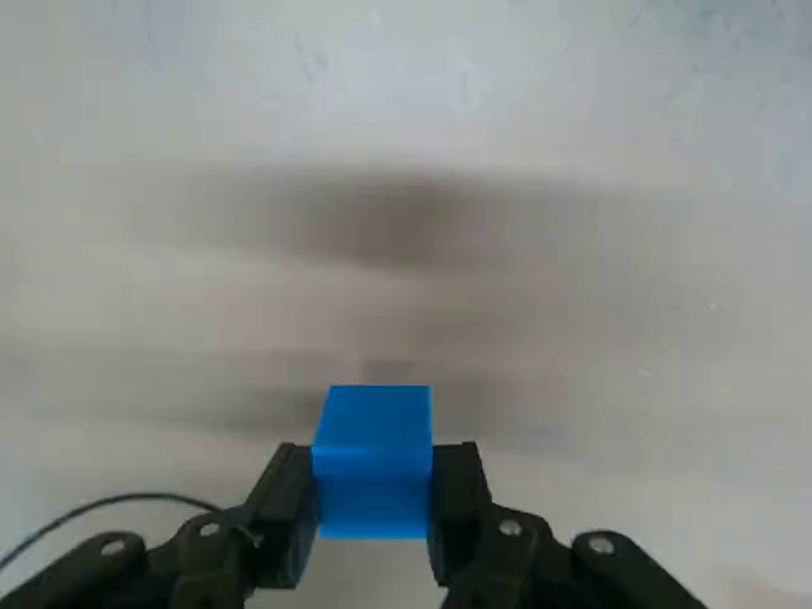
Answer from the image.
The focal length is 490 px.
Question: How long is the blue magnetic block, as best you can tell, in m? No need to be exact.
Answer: 0.04 m

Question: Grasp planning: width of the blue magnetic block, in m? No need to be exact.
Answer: 0.03 m

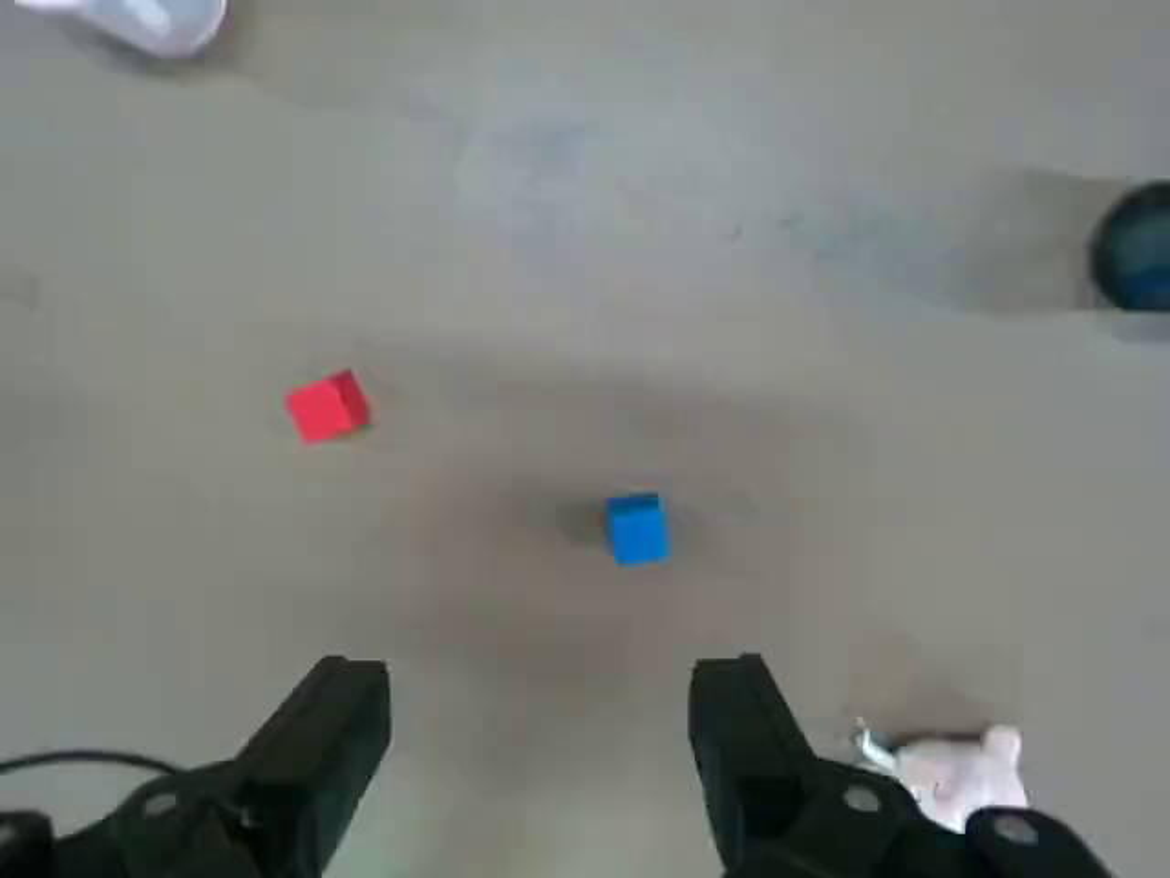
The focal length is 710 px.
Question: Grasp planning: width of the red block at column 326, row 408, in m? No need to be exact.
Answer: 0.05 m

